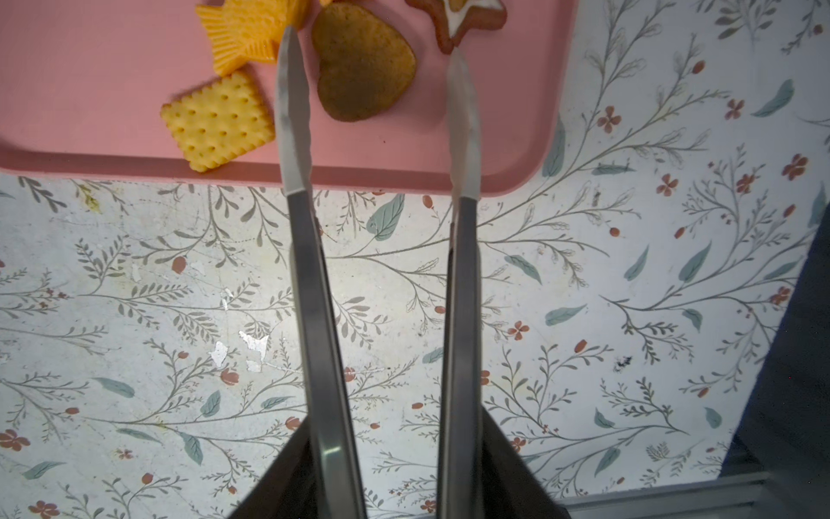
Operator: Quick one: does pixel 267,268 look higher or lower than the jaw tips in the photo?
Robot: higher
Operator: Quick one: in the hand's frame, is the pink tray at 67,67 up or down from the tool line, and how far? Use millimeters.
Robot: 101 mm up
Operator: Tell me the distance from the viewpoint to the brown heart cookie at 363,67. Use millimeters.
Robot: 142 mm
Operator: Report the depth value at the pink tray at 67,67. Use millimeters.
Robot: 140 mm
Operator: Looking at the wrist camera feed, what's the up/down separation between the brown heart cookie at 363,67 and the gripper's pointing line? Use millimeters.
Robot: 101 mm up
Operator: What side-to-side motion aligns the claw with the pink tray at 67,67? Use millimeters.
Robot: 164 mm to the left
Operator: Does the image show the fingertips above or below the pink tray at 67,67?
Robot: below
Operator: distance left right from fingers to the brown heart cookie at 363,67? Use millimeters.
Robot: 20 mm to the left
